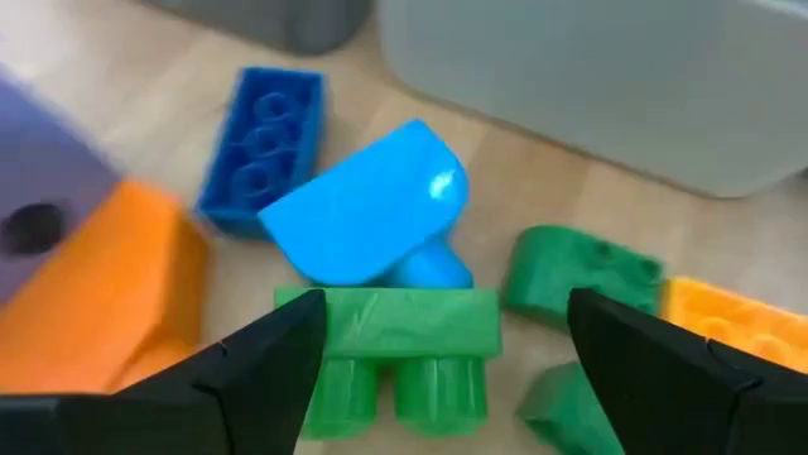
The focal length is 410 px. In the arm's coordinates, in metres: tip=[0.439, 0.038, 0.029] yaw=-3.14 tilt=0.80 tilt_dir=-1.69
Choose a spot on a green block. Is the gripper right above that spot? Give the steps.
Green block: at (404, 348)
Spot straight below the gripper: (442, 305)
Gap right in the picture: about -0.011 m
Gap up in the picture: about -0.012 m
Picture right, in the arm's axes = (cos(yaw), sin(yaw)) = (cos(-3.14), sin(-3.14)) = (-1.000, -0.002)
Picture up, in the arm's axes = (-sin(yaw), cos(yaw)) = (0.002, -1.000)
Move = gap right * picture right + gap up * picture up = -0.011 * (-1.000, -0.002) + (-0.012) * (0.002, -1.000) = (0.011, 0.012) m
Target = tip + move = (0.439, 0.038) + (0.011, 0.012) = (0.450, 0.050) m
Distance to move = sqrt(0.011^2 + 0.012^2) = 0.016 m
Lined up (within 0.02 m)? 0.016 < 0.02, so yes
